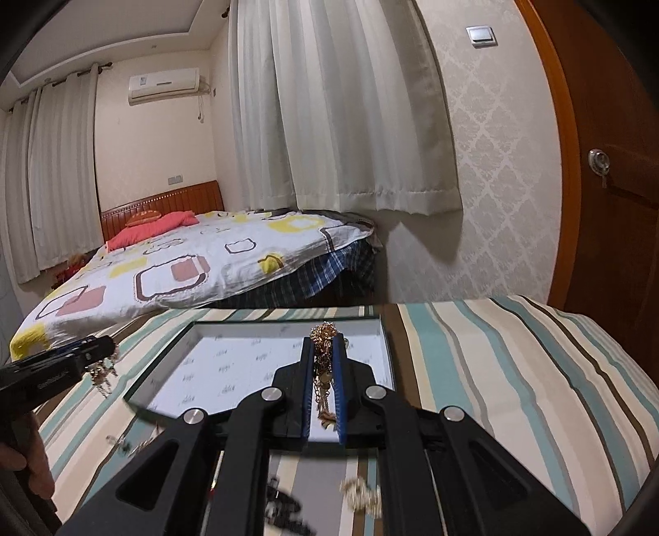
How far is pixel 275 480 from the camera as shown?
18.0 cm

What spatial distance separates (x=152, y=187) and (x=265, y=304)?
233.9 cm

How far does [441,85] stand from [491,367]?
822 millimetres

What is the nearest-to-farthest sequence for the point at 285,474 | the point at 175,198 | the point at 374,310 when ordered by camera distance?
the point at 285,474
the point at 374,310
the point at 175,198

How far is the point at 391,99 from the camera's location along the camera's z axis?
0.62 metres

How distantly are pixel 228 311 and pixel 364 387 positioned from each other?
539 mm

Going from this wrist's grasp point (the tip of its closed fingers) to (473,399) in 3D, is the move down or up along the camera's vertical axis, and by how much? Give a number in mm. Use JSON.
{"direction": "down", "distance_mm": 97}

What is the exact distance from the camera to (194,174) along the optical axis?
239.2 cm

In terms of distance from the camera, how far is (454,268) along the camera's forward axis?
0.80m

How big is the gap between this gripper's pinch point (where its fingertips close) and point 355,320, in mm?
253

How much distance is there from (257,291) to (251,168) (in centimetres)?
102.6

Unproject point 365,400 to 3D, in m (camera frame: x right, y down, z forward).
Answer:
(0.014, 0.038, 0.075)

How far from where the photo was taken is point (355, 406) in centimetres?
7.5

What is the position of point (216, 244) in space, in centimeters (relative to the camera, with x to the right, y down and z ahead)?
(-41.4, -15.1, 93.0)

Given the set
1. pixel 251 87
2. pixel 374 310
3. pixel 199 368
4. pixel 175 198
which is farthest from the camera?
pixel 175 198

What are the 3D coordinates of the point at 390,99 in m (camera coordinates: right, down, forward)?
(0.222, -0.584, 0.628)

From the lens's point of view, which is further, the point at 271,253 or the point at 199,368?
the point at 271,253

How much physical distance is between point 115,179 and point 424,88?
2.82m

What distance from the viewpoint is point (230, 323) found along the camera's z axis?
410 mm

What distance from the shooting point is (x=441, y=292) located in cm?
87.9

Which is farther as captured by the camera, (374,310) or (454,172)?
(454,172)

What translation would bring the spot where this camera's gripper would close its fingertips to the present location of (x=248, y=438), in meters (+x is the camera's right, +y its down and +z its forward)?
(-0.021, 0.005, -0.073)

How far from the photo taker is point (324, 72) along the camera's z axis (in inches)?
29.45

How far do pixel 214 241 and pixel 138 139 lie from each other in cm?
221.7

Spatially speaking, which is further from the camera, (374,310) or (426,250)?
(426,250)

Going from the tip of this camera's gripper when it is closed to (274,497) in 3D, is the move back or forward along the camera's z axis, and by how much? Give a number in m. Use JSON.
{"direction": "forward", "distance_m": 0.026}

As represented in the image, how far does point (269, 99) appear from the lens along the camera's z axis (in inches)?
44.06
